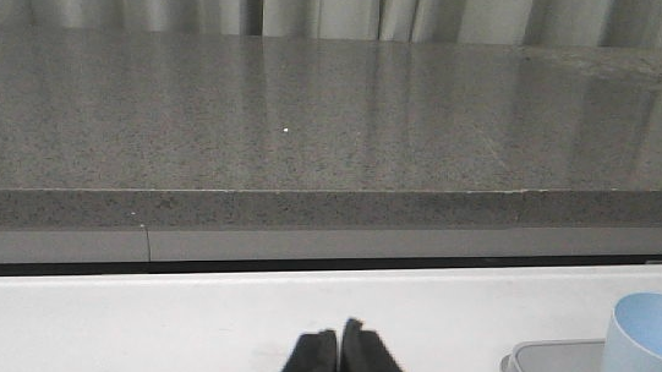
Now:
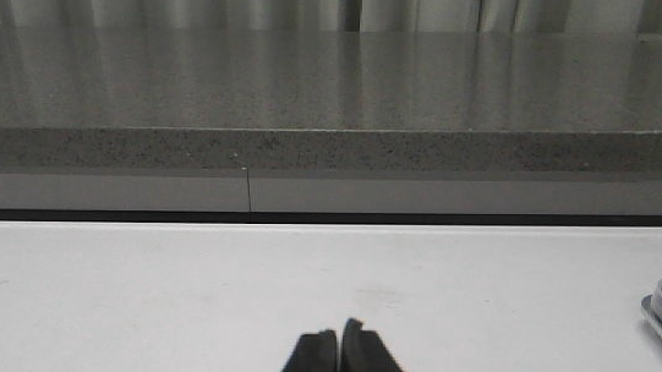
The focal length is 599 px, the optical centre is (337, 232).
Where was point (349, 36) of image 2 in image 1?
[252, 43]
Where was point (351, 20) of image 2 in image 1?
[254, 19]
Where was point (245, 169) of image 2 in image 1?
[143, 226]
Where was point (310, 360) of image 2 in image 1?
on the gripper
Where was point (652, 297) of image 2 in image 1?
[509, 361]
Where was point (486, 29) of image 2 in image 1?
[386, 38]
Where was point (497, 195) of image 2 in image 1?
[386, 243]
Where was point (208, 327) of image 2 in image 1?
out of view
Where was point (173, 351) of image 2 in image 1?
out of view
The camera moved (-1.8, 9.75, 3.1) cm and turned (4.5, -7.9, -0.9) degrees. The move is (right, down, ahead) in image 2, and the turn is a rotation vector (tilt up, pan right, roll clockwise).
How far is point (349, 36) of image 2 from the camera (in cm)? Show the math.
Match in image 1: (252, 43)
Lens distortion: small
Corrected for the turn = (252, 43) rotated by (-4.5, 7.9, 0.9) degrees = (339, 95)
Parallax in y = 95 − 36 = 59 px
Pixels from centre = 95 − 232 = -137 px
Depth = (focal length × move down − pixels from centre × move ahead) ÷ parallax = (599 × 9.75 − (-137) × 3.1) ÷ 59 = (5840.25 − (-424.7)) ÷ 59 = 6264.95 ÷ 59 = 106.2 cm
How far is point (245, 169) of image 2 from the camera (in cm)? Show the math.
Match in image 1: (143, 226)
Lens distortion: small
Corrected for the turn = (143, 226) rotated by (-4.5, 7.9, 0.9) degrees = (230, 270)
Parallax in y = 270 − 169 = 101 px
Pixels from centre = 270 − 232 = 38 px
Depth = (focal length × move down − pixels from centre × move ahead) ÷ parallax = (599 × 9.75 − 38 × 3.1) ÷ 101 = (5840.25 − 117.8) ÷ 101 = 5722.45 ÷ 101 = 56.7 cm
